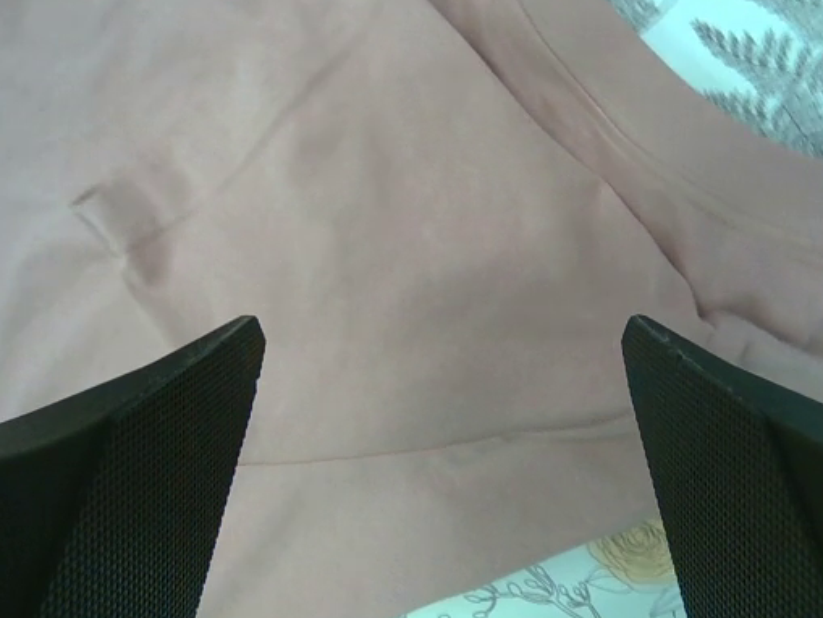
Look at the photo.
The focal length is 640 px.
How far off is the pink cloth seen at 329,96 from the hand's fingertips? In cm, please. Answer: 11.5
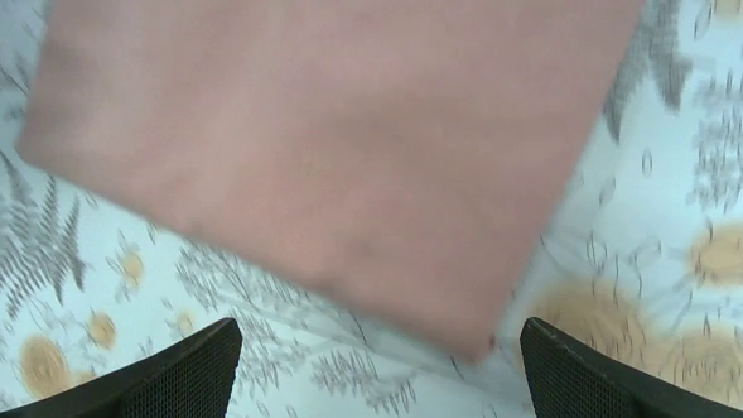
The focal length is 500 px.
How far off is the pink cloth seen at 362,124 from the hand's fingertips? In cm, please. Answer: 7.5
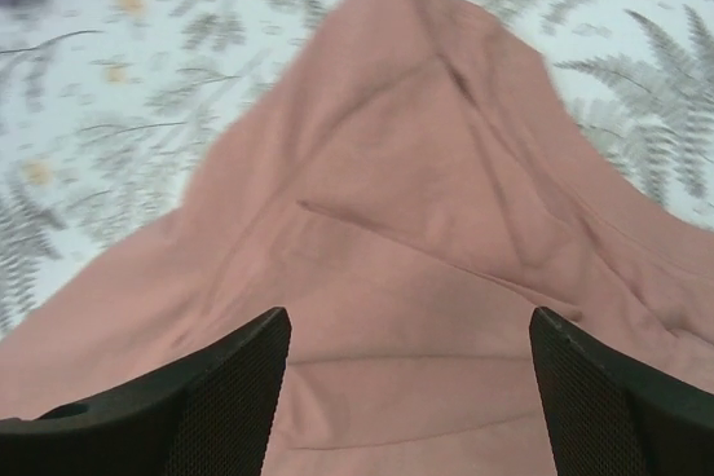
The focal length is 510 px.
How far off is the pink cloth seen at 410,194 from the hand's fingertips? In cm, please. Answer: 13.5
